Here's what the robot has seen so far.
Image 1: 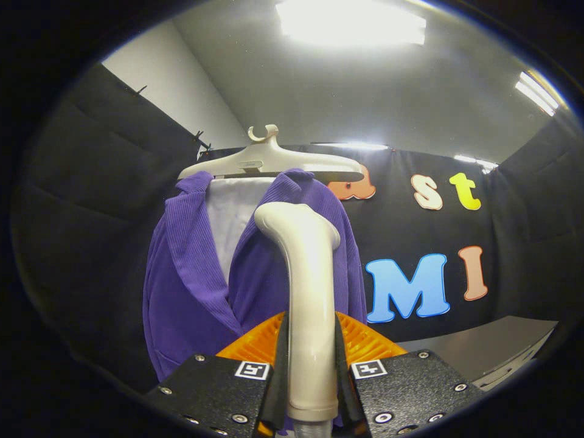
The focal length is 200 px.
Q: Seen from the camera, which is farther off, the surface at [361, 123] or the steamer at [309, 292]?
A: surface at [361, 123]
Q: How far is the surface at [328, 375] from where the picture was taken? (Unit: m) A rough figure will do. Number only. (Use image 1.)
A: 0.07
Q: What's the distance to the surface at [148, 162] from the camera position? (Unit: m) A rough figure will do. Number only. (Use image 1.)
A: 0.75
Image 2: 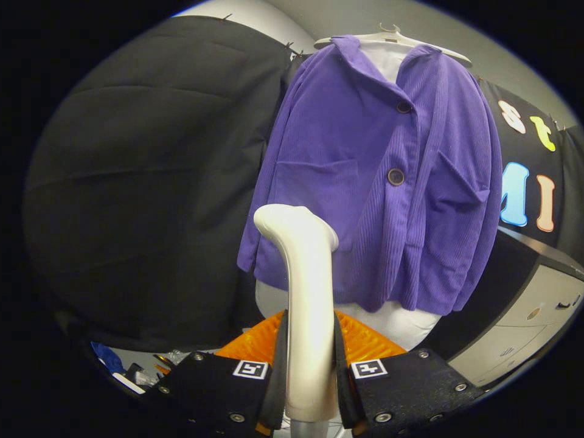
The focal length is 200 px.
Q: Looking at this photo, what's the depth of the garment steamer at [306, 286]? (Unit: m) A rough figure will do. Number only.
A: 0.12
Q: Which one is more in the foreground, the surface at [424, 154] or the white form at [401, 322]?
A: surface at [424, 154]
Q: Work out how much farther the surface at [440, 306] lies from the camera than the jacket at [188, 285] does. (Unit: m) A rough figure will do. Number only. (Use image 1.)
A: 0.35
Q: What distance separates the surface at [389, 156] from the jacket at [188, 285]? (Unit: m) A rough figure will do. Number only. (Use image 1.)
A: 1.14
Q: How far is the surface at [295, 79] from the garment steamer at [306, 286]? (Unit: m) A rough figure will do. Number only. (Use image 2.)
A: 0.41
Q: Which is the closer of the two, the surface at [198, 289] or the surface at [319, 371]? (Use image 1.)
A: surface at [319, 371]
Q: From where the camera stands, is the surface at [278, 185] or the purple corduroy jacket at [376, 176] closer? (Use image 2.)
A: purple corduroy jacket at [376, 176]
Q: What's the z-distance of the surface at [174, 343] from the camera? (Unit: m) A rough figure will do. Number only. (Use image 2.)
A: 0.68
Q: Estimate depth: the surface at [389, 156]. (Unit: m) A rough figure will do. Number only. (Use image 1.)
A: 0.98
